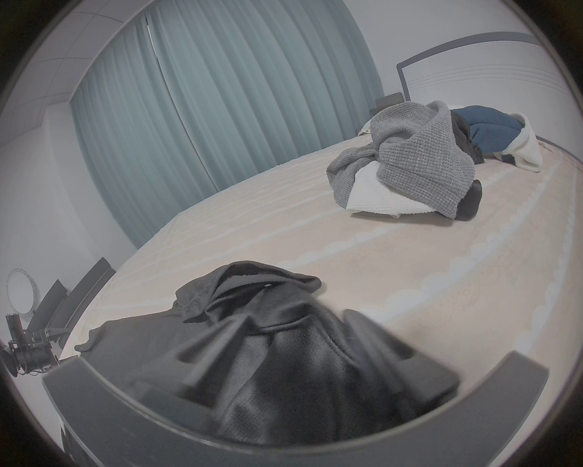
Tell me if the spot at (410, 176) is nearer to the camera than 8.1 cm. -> No.
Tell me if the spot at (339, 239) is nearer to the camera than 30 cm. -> Yes.
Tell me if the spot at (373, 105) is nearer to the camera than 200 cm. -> Yes.
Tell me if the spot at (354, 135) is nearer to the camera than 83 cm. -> No.
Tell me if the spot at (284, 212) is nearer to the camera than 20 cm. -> No.
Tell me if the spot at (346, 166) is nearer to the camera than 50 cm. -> Yes.
